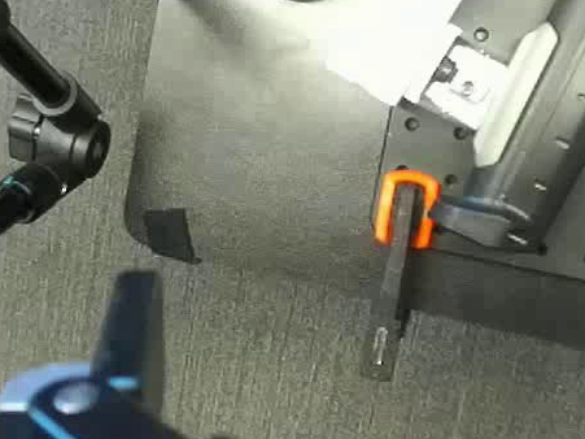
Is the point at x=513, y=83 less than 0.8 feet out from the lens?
No.
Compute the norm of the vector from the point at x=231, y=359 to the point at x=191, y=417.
0.4 feet.
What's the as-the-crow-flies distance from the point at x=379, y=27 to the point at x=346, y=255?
0.4 feet.
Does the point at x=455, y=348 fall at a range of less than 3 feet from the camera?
No.
